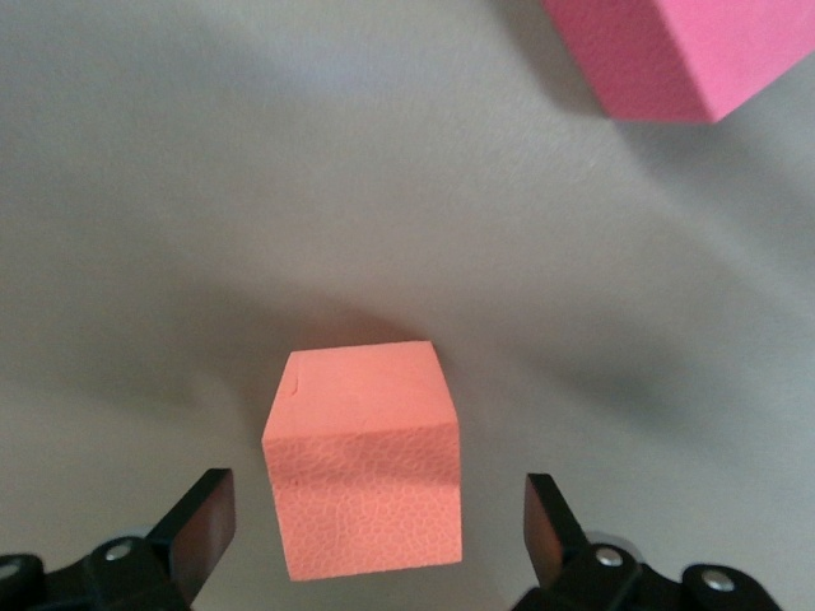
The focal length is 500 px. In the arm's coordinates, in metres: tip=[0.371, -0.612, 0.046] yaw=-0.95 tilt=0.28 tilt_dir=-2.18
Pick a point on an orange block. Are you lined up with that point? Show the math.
Orange block: at (361, 435)
Spot straight below the gripper: (380, 497)
Offset right in the picture ≈ -0.005 m
Offset up in the picture ≈ 0.032 m
Picture right, in the arm's axes = (cos(yaw), sin(yaw)) = (cos(-0.95), sin(-0.95)) = (0.582, -0.813)
Picture up, in the arm's axes = (-sin(yaw), cos(yaw)) = (0.813, 0.582)
Move = offset right * picture right + offset up * picture up = -0.005 * (0.582, -0.813) + 0.032 * (0.813, 0.582) = (0.023, 0.023) m
Goal = tip + move = (0.371, -0.612) + (0.023, 0.023) = (0.394, -0.589) m
Length of the move = sqrt(0.023^2 + 0.023^2) = 0.033 m
Lined up (within 0.02 m)? 0.033 >= 0.02, so no
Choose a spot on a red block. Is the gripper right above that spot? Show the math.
Red block: at (660, 60)
Spot straight below the gripper: (380, 497)
Offset right in the picture ≈ 0.080 m
Offset up in the picture ≈ 0.131 m
Picture right, in the arm's axes = (cos(yaw), sin(yaw)) = (cos(-0.95), sin(-0.95)) = (0.582, -0.813)
Picture up, in the arm's axes = (-sin(yaw), cos(yaw)) = (0.813, 0.582)
Move = offset right * picture right + offset up * picture up = 0.080 * (0.582, -0.813) + 0.131 * (0.813, 0.582) = (0.153, 0.011) m
Goal = tip + move = (0.371, -0.612) + (0.153, 0.011) = (0.524, -0.601) m
Length of the move = sqrt(0.153^2 + 0.011^2) = 0.153 m
Lined up (within 0.02 m)? 0.153 >= 0.02, so no
